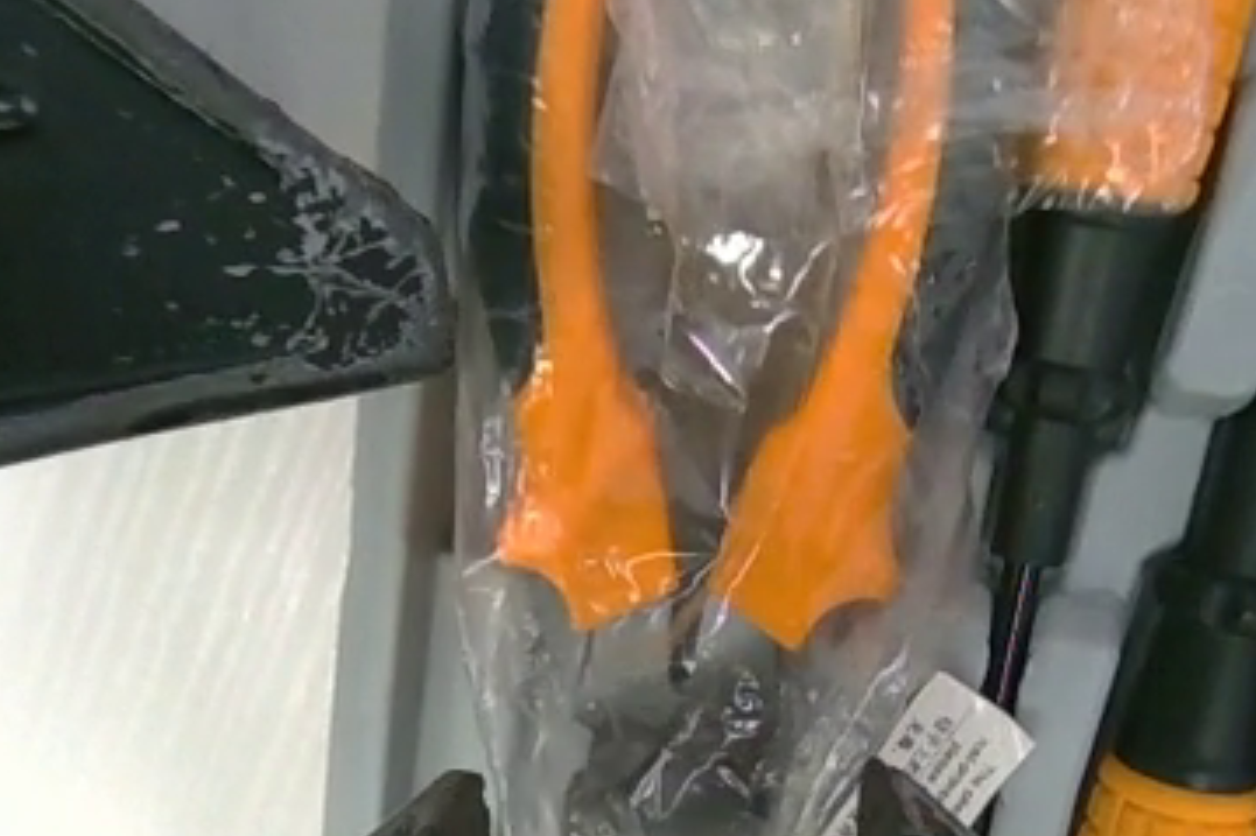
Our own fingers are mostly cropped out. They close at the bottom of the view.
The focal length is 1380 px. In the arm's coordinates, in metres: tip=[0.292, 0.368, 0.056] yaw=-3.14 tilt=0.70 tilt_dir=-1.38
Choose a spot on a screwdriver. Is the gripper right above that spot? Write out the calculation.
Screwdriver: at (1103, 253)
Where the gripper would land: (699, 754)
Gap right in the picture ≈ 0.045 m
Gap up in the picture ≈ 0.059 m
Picture right, in the arm's axes = (cos(yaw), sin(yaw)) = (cos(-3.14), sin(-3.14)) = (-1.000, -0.002)
Picture up, in the arm's axes = (-sin(yaw), cos(yaw)) = (0.002, -1.000)
Move = gap right × picture right + gap up × picture up = 0.045 × (-1.000, -0.002) + 0.059 × (0.002, -1.000) = (-0.045, -0.059) m
Goal = tip + move = (0.292, 0.368) + (-0.045, -0.059) = (0.247, 0.309) m
Distance to move = √((-0.045)² + (-0.059)²) = 0.074 m
Lined up (within 0.02 m)? 0.074 ≥ 0.02, so no
